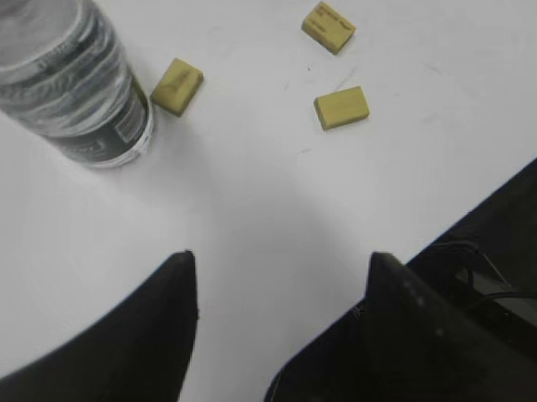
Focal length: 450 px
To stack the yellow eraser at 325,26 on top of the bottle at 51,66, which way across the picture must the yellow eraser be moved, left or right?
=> Left
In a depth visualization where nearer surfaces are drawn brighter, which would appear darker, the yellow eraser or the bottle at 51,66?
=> The yellow eraser
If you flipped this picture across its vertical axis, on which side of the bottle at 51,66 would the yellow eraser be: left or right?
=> Left
